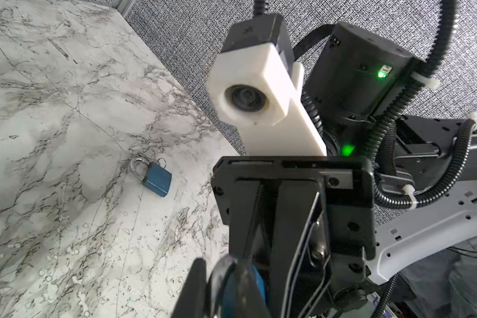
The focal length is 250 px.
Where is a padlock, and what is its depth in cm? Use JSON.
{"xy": [155, 180], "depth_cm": 39.1}
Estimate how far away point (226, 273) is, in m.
0.08
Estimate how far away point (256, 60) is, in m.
0.11
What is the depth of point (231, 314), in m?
0.07
